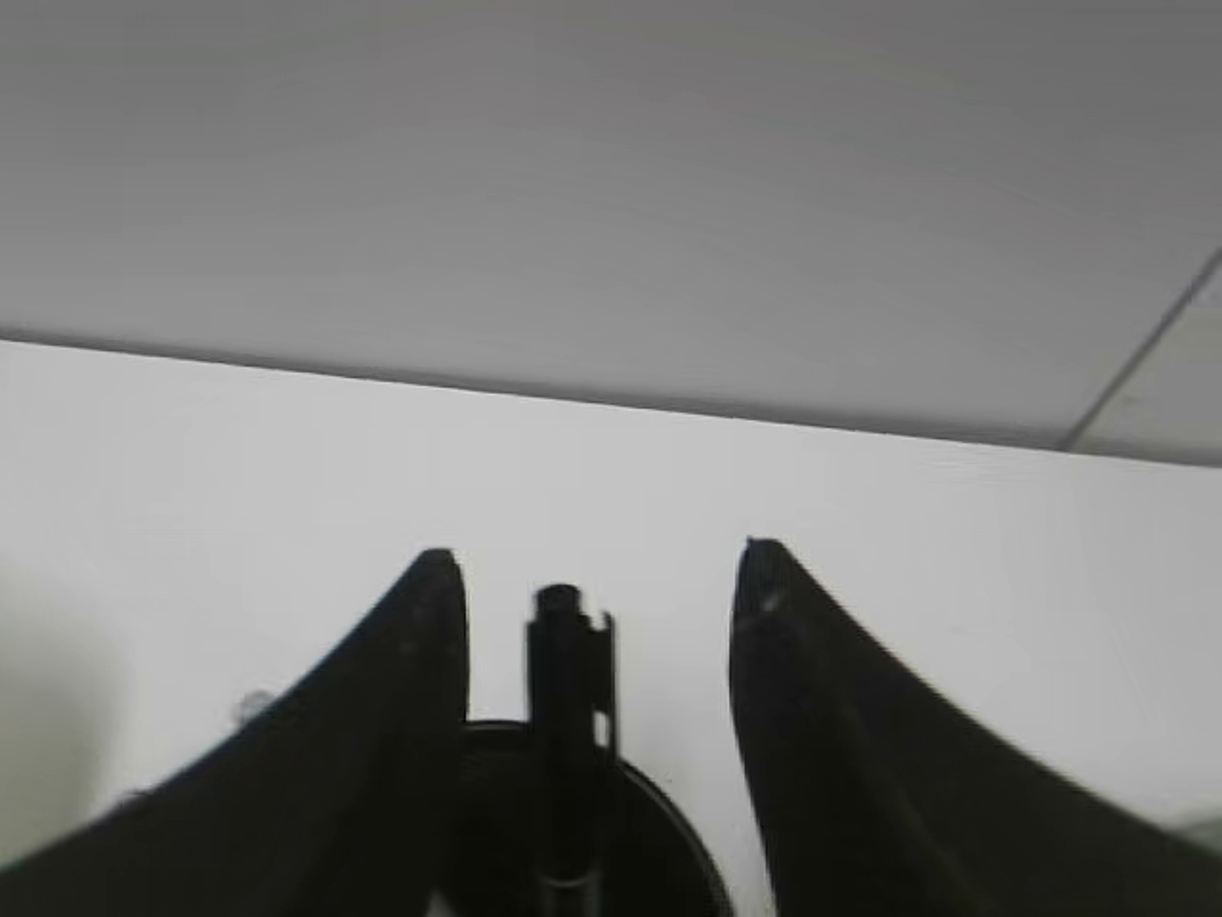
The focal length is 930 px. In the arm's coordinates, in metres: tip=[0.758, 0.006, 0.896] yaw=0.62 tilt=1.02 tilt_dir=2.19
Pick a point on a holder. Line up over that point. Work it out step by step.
Holder: at (673, 841)
Spot straight below the gripper: (604, 686)
Error right in the image: about 0.012 m
Error up in the image: about -0.018 m
Image right, in the arm's axes = (cos(yaw), sin(yaw)) = (cos(0.62), sin(0.62)) = (0.814, 0.581)
Image up, in the arm's axes = (-sin(yaw), cos(yaw)) = (-0.581, 0.814)
Move = error right * image right + error up * image up = 0.012 * (0.814, 0.581) + (-0.018) * (-0.581, 0.814) = (0.020, -0.008) m
Goal = tip + move = (0.758, 0.006) + (0.020, -0.008) = (0.778, -0.002) m
Length of the move = sqrt(0.020^2 + (-0.008)^2) = 0.022 m
Lined up to begin with (within 0.02 m)? 0.022 >= 0.02, so no
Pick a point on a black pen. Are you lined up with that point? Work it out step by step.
Black pen: at (568, 726)
Spot straight below the gripper: (604, 686)
Error right in the image: about -0.005 m
Error up in the image: about -0.005 m
Image right, in the arm's axes = (cos(yaw), sin(yaw)) = (cos(0.62), sin(0.62)) = (0.814, 0.581)
Image up, in the arm's axes = (-sin(yaw), cos(yaw)) = (-0.581, 0.814)
Move = error right * image right + error up * image up = -0.005 * (0.814, 0.581) + (-0.005) * (-0.581, 0.814) = (-0.001, -0.007) m
Goal = tip + move = (0.758, 0.006) + (-0.001, -0.007) = (0.757, -0.001) m
Length of the move = sqrt((-0.001)^2 + (-0.007)^2) = 0.007 m
Lined up (within 0.02 m)? 0.007 < 0.02, so yes
